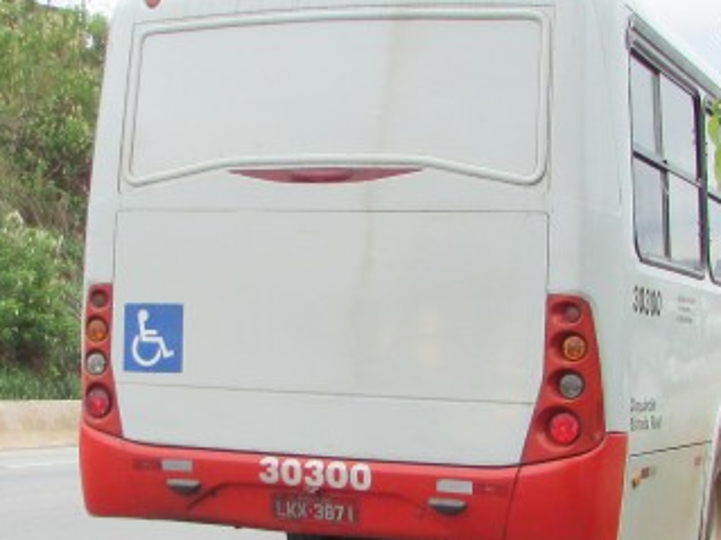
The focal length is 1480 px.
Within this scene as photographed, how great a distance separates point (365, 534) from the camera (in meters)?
6.54

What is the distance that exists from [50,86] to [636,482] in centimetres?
2778

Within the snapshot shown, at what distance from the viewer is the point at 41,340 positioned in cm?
2584

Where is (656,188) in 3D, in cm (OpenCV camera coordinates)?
(147, -40, 728)

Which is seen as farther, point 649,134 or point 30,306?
point 30,306

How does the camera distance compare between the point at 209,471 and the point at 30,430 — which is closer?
the point at 209,471

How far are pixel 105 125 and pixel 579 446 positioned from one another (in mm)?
2877

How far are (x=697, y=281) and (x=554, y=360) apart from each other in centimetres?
196

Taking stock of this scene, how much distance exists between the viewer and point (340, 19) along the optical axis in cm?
695

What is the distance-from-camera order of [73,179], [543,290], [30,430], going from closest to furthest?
[543,290] → [30,430] → [73,179]

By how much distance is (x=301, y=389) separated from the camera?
22.0ft

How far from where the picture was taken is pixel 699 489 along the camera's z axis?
7773 mm

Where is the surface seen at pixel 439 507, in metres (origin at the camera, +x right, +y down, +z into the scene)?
(0.34, 1.01, 6.35)

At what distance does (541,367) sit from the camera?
248 inches

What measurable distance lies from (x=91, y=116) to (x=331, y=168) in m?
26.5

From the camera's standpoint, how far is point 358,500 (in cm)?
654

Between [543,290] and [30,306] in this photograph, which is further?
[30,306]

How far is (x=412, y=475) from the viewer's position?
6407mm

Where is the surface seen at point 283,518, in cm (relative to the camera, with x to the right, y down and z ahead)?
(-34, 111, 671)

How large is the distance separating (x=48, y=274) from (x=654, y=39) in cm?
2023

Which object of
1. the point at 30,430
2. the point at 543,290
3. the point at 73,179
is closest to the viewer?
the point at 543,290

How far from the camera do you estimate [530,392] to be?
630cm

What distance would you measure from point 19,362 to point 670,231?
20.0 metres
